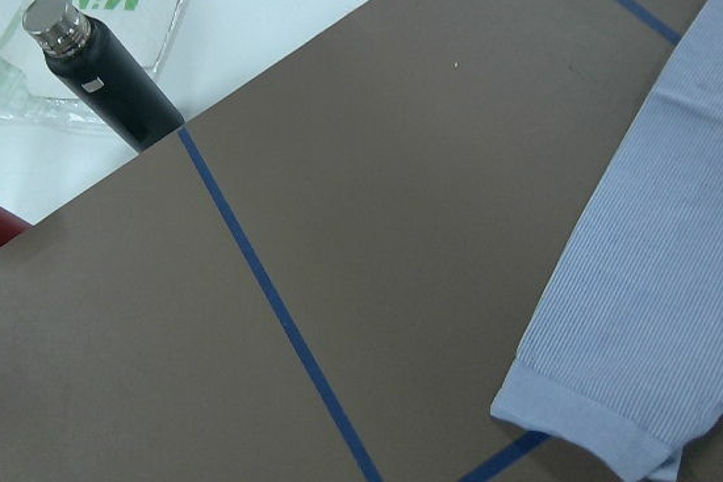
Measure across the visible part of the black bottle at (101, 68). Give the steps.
Real size ≈ 6.5 cm
Edges: (76, 94), (122, 47)
Size in pixels = √((122 − 76)² + (94 − 47)²) = 66 px
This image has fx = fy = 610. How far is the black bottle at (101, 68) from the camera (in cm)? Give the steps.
Depth = focal length × real size / size in pixels = 610 × 6.5 / 66 = 60.1 cm
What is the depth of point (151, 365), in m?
0.52
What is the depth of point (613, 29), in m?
0.54
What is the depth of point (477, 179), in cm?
51.2
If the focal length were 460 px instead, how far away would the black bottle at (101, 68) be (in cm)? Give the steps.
Depth = focal length × real size / size in pixels = 460 × 6.5 / 66 = 45.3 cm
